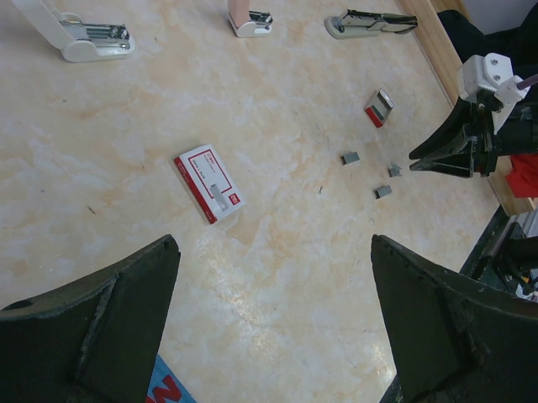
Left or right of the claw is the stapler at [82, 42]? Left
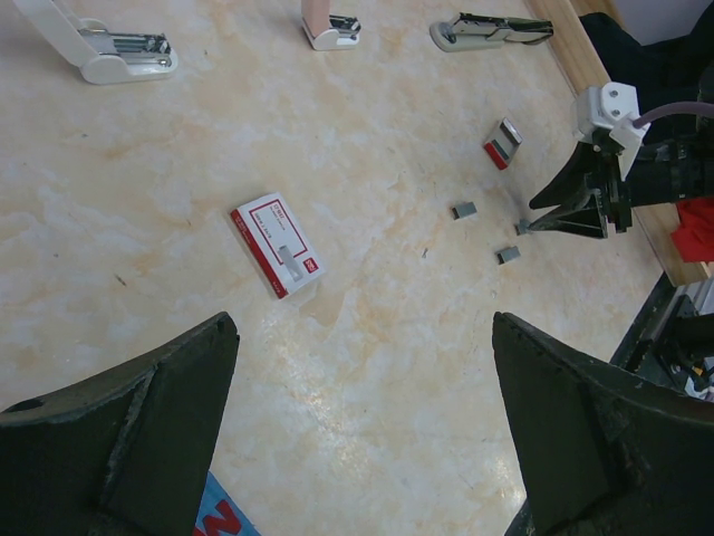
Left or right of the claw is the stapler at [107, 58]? Left
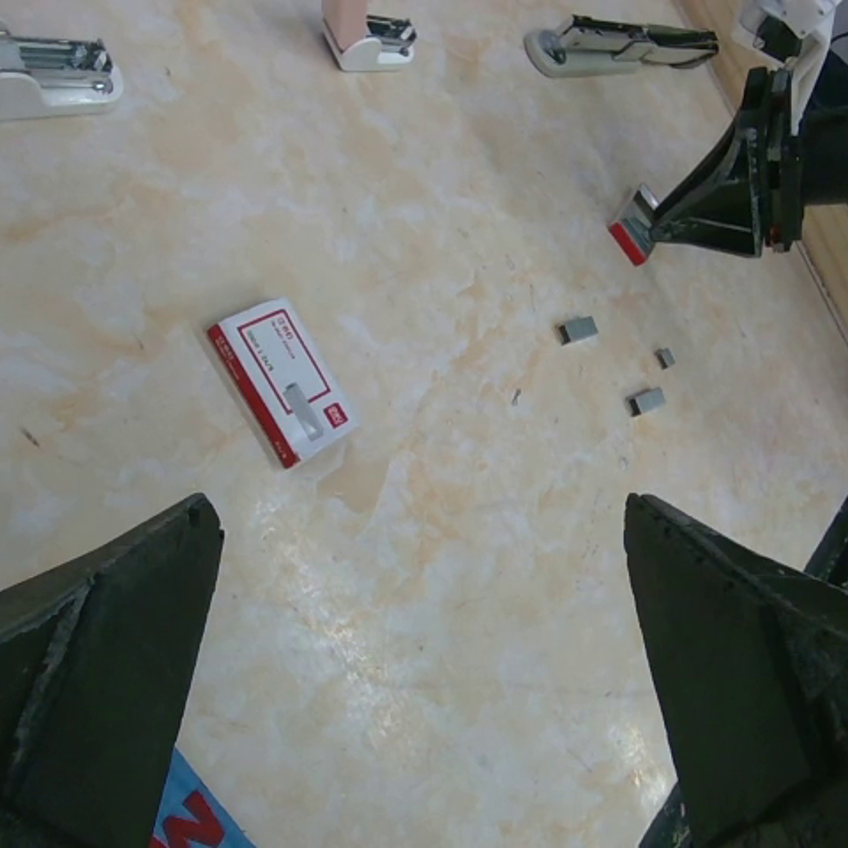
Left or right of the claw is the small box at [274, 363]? Left
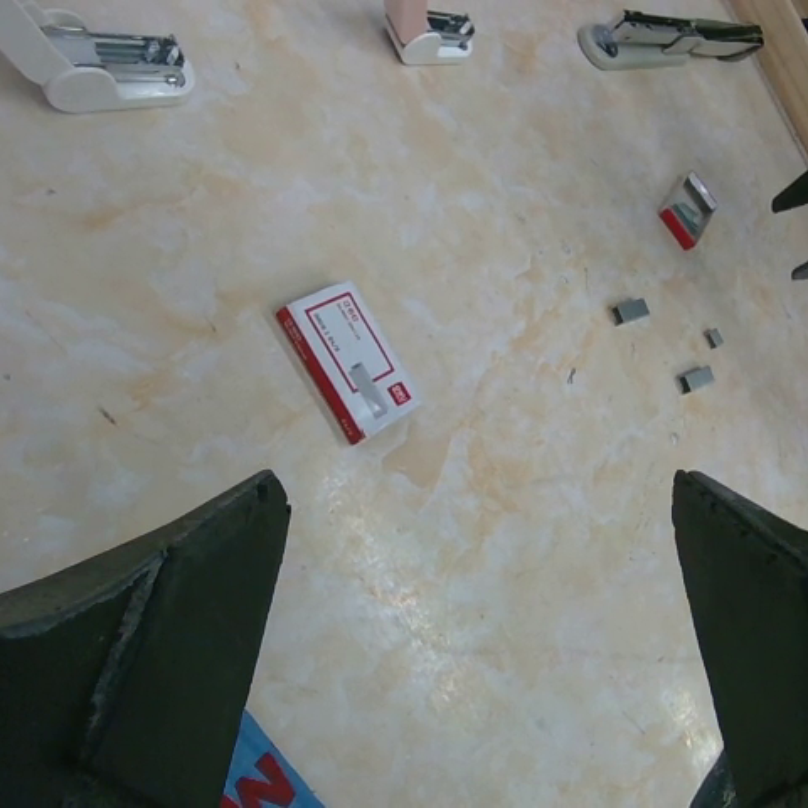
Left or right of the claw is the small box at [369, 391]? Left
